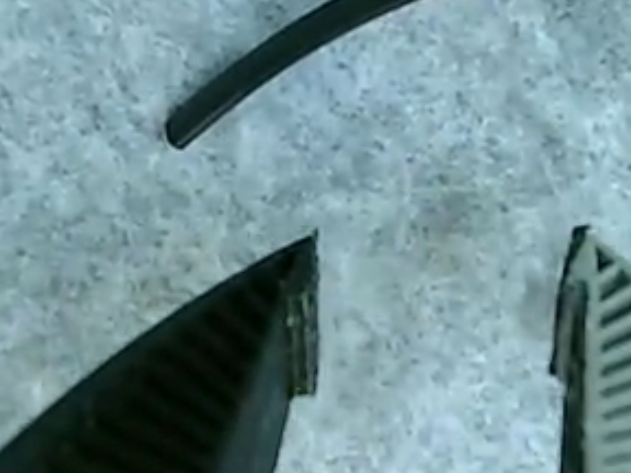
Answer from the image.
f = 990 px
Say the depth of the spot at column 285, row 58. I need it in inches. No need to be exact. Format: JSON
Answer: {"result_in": 5}
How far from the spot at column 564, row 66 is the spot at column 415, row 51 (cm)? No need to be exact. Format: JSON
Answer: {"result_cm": 2}
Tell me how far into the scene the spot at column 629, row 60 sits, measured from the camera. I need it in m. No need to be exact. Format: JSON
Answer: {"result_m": 0.13}
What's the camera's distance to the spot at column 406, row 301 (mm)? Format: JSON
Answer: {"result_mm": 146}
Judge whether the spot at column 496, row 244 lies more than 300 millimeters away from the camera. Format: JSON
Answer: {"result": false}
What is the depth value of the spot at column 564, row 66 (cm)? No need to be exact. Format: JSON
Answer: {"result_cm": 13}
